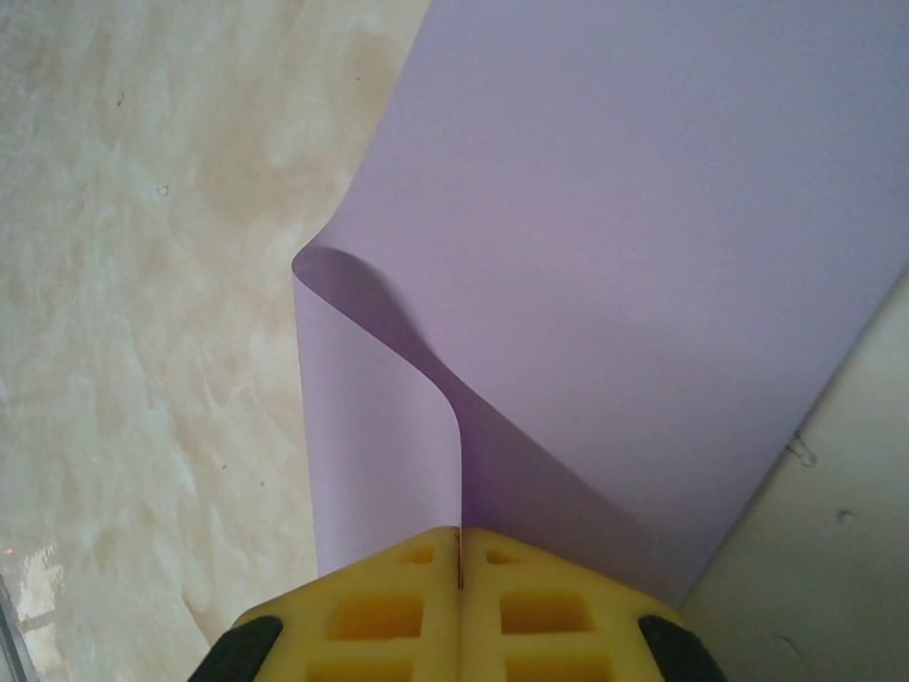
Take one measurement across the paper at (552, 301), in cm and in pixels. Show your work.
Actual size ~ 10.7 cm
Edge pixels: (297, 301), (879, 301)
Size in the image = 879 - 297 = 582 px
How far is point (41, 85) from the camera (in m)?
0.258
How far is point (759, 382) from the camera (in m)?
0.074
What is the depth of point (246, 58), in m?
0.156
